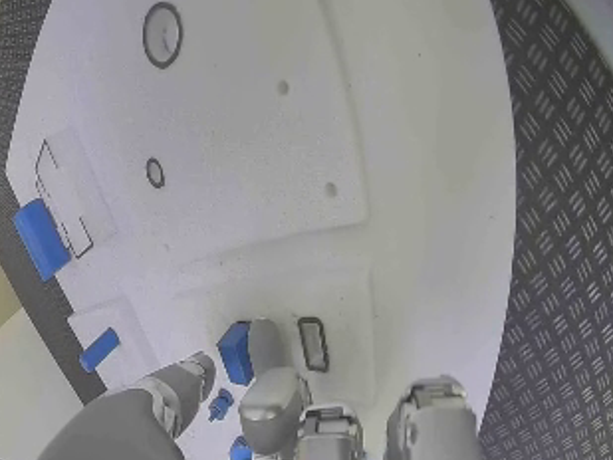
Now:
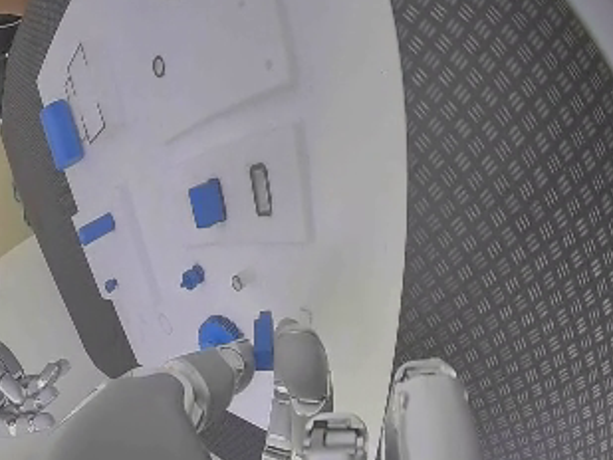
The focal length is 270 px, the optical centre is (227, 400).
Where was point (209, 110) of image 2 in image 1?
[236, 239]
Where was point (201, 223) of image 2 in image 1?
[239, 383]
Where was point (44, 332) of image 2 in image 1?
[51, 401]
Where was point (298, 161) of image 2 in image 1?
[368, 320]
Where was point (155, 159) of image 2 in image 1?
[162, 282]
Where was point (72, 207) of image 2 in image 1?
[67, 309]
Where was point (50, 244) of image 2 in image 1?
[48, 334]
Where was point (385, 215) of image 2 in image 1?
[469, 380]
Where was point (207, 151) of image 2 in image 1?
[235, 288]
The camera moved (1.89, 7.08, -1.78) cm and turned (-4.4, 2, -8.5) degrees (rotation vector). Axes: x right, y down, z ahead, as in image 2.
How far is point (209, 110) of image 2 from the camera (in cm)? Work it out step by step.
Match in image 1: (236, 239)
Lens distortion: too large to triangulate
Depth ≈ 11.9 cm
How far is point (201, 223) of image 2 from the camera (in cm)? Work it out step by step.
Match in image 1: (239, 383)
Lens distortion: too large to triangulate
Depth ≈ 15.2 cm
